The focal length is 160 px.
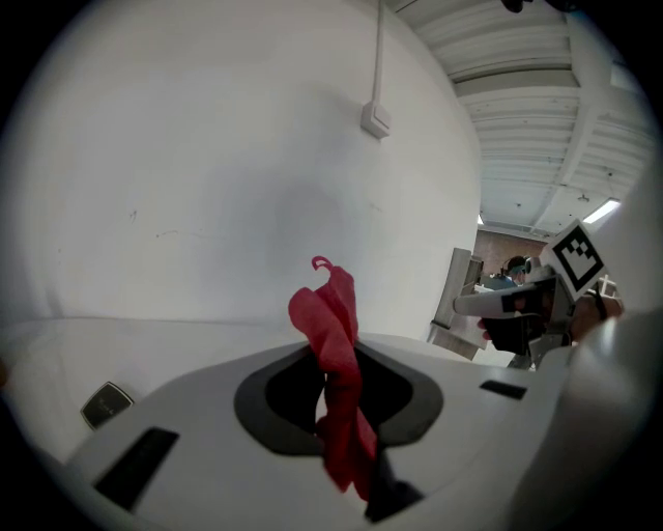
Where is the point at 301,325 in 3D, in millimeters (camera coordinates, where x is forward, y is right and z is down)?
(97, -20, 39)

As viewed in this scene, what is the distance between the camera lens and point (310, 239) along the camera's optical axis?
0.361 metres

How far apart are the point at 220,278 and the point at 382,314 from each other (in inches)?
22.54

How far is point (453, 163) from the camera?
71.6 cm

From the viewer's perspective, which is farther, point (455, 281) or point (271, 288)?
point (455, 281)

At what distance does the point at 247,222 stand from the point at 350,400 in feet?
1.034

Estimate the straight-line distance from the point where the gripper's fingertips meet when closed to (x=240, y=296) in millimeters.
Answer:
279

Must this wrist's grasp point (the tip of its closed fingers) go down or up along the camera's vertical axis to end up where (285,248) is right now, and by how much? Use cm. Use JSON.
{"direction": "up", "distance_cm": 9.2}

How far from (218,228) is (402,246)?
1.899 ft

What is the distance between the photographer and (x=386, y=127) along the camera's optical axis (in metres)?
0.342

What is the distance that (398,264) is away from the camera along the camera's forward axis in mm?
581

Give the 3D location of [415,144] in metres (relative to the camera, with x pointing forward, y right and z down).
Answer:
(0.487, 0.333, -0.485)

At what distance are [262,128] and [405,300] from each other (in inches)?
31.28

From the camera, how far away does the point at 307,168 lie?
12.26 inches

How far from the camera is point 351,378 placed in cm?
7.3

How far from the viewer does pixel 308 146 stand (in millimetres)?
298

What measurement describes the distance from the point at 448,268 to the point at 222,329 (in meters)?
1.258

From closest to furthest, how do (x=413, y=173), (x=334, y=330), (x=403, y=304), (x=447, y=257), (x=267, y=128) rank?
(x=334, y=330) < (x=267, y=128) < (x=413, y=173) < (x=403, y=304) < (x=447, y=257)

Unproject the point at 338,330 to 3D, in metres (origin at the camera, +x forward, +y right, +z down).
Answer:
(0.088, 0.003, 0.038)

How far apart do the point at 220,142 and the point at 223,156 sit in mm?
28

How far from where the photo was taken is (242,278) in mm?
297

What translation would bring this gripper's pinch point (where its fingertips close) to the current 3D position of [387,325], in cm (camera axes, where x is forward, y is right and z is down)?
(54.7, 24.2, 21.3)

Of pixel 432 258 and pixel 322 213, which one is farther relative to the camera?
pixel 432 258

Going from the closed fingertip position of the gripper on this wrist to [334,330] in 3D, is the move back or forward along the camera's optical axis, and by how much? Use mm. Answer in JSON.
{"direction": "back", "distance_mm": 22}

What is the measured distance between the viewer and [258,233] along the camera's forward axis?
0.295 m

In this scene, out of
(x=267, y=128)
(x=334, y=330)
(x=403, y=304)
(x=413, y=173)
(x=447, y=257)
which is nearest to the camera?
(x=334, y=330)
